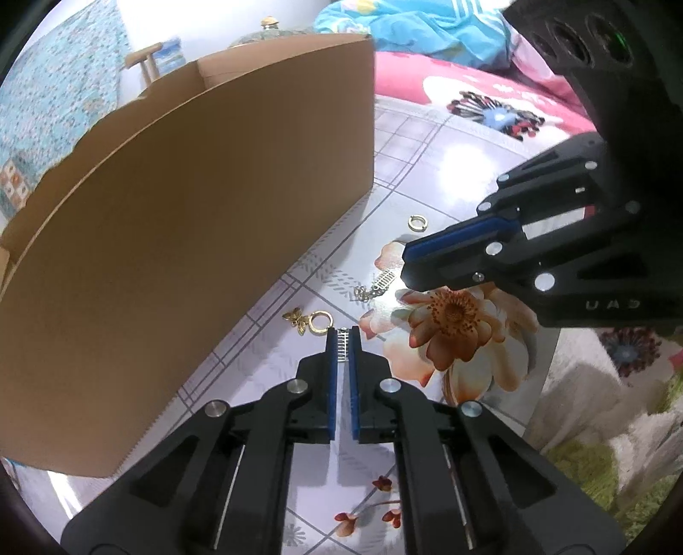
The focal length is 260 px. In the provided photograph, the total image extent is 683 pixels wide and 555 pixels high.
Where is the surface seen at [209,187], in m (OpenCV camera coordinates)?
(-0.048, -0.030, 0.082)

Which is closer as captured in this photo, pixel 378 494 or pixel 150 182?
pixel 150 182

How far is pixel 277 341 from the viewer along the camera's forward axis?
5.32 inches

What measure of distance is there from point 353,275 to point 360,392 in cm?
8.4

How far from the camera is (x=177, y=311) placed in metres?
0.096

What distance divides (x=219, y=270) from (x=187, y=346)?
0.045 meters

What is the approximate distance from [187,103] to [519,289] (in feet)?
0.392

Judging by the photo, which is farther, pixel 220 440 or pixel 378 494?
pixel 378 494

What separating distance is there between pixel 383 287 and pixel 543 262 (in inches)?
3.65

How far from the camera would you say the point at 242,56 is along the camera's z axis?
0.499ft

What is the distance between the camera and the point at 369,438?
6.9 cm

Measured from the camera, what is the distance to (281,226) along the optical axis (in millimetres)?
130

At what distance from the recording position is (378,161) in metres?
0.211

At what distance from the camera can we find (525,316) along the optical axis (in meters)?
0.129

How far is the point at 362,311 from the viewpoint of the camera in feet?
0.465

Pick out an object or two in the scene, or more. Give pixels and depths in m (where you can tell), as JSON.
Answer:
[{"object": "small silver bar earring", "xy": [342, 344]}, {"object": "gold butterfly ring charm", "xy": [312, 321]}, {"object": "cardboard box", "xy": [192, 222], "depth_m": 0.083}]

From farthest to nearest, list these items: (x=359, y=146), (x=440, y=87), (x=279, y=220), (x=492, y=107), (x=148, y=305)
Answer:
1. (x=440, y=87)
2. (x=492, y=107)
3. (x=359, y=146)
4. (x=279, y=220)
5. (x=148, y=305)

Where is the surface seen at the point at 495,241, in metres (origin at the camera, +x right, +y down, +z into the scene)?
(0.060, -0.012, 0.091)
